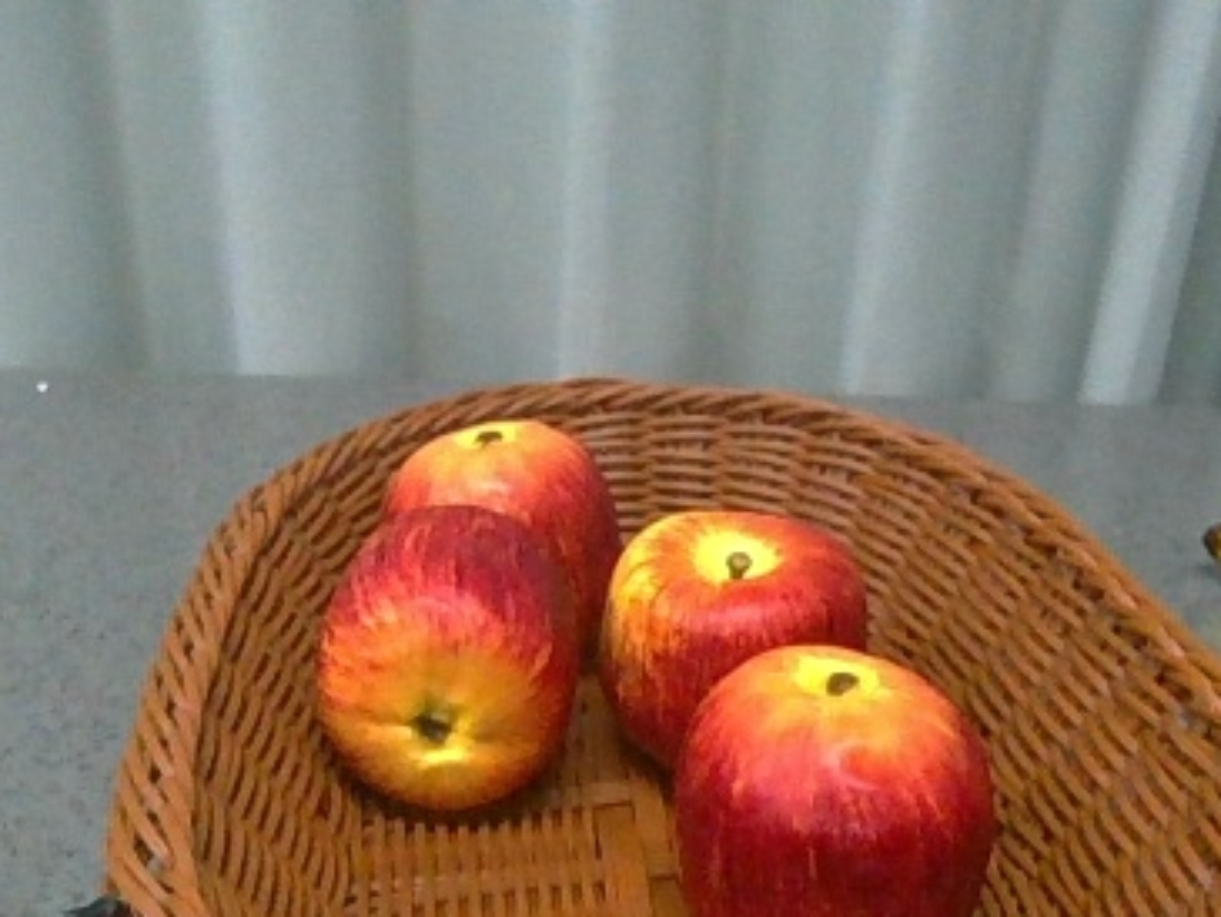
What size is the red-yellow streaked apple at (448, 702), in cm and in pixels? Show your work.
Actual size ~ 7.5 cm
Edge pixels: (448, 507), (448, 808)
Size in the image = 808 - 507 = 301 px
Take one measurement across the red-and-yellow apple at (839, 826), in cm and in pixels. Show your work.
Actual size ~ 6.4 cm
Edge pixels: (677, 826), (995, 826)
Size in the image = 995 - 677 = 318 px
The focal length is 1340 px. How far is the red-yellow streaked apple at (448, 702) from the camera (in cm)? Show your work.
Depth = focal length * actual size / size in the image = 1340 * 7.5 / 301 = 33.4 cm
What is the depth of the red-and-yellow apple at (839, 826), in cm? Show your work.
Depth = focal length * actual size / size in the image = 1340 * 6.4 / 318 = 27.0 cm
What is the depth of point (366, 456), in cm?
41.9
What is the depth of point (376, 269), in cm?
67.7
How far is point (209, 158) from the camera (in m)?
0.65
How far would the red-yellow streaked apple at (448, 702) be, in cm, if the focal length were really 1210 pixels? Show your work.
Depth = focal length * actual size / size in the image = 1210 * 7.5 / 301 = 30.1 cm
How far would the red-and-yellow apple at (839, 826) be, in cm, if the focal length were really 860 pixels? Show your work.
Depth = focal length * actual size / size in the image = 860 * 6.4 / 318 = 17.3 cm
